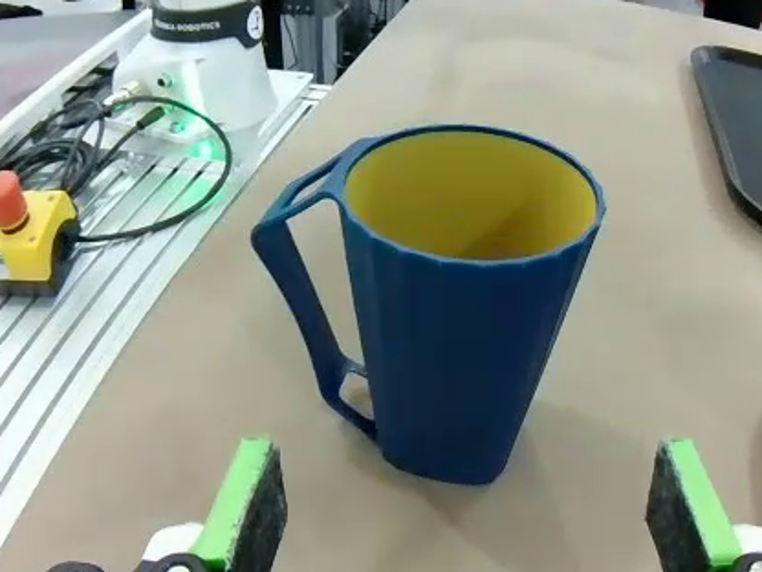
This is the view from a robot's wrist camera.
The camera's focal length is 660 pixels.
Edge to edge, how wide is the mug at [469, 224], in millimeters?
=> Edge to edge, the mug at [469, 224] spans 100 millimeters.
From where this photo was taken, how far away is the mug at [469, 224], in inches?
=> The z-distance from the camera to the mug at [469, 224] is 9.4 inches.
